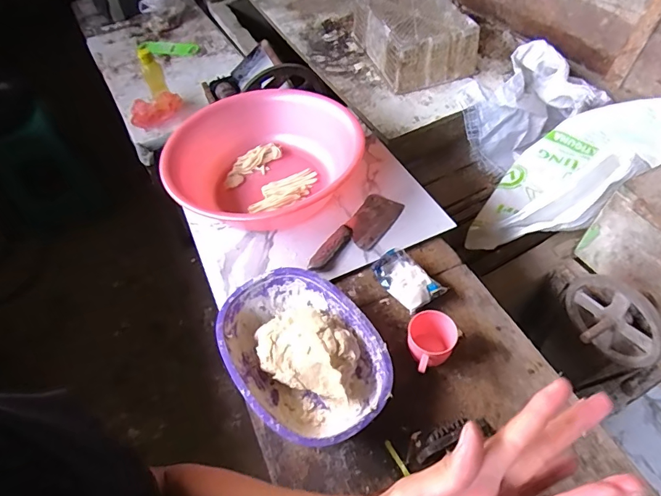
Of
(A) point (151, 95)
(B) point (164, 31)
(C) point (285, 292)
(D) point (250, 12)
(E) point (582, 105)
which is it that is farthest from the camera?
(D) point (250, 12)

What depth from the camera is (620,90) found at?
5.100 feet

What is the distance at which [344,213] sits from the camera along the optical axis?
36.16 inches

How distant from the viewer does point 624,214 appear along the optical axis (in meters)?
0.876

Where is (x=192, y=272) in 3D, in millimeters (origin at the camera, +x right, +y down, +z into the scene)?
(-576, 102, 1827)

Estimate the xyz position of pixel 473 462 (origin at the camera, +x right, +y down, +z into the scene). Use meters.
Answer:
(0.081, 0.121, 0.246)

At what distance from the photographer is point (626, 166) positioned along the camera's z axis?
0.969m

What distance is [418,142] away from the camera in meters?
1.514

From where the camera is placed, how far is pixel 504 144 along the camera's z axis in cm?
155.2

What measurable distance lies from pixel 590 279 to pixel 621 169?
28.2cm

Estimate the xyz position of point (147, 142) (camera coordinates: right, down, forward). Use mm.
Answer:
(-623, -360, 1488)

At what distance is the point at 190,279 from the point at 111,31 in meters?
1.223

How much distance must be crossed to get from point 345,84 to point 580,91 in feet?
2.638

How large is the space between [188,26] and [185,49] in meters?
0.206

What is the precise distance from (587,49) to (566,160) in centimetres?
60.0

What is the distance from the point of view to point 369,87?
62.96 inches

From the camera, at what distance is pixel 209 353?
63.87 inches

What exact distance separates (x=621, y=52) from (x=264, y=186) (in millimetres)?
1374

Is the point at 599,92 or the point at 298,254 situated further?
the point at 599,92

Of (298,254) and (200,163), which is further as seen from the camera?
(200,163)

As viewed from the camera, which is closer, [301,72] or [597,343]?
[597,343]

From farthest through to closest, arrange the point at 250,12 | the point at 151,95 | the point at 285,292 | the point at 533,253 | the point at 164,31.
the point at 250,12 > the point at 164,31 > the point at 151,95 > the point at 533,253 > the point at 285,292

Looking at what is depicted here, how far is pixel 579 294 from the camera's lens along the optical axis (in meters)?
0.944
